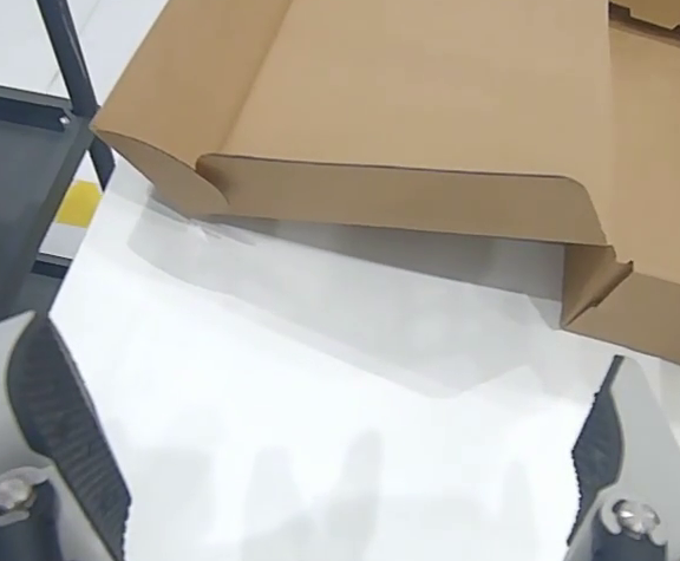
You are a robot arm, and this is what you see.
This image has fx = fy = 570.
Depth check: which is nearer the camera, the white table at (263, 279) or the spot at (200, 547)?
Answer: the spot at (200, 547)
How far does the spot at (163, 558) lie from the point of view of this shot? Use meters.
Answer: about 0.23 m
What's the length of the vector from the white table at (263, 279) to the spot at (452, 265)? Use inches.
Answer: about 4 in
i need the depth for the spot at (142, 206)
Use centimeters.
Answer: about 32 cm
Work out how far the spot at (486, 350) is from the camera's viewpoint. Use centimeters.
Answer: about 30 cm
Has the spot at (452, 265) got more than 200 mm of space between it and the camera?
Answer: yes
